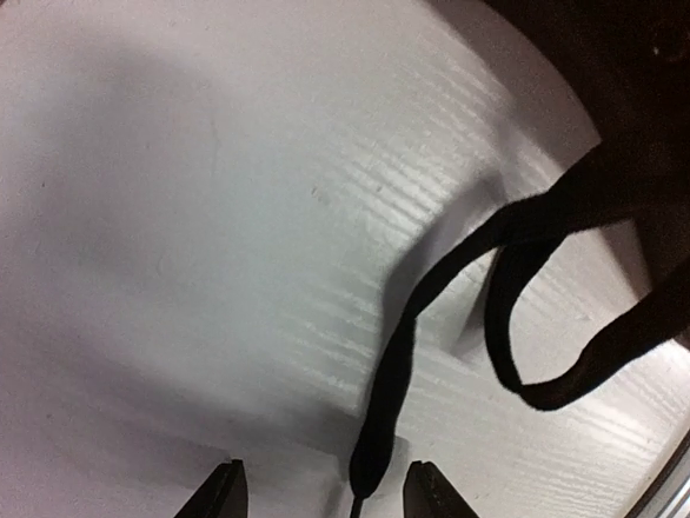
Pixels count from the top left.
**Question:** Sideways, where's the narrow tip there compared to the fingertips?
**Answer:** right 0.7 cm

**Question:** Where is the narrow tip there vertically relative to where my hand is pointing, in the wrist camera image?
**Answer:** down 1.8 cm

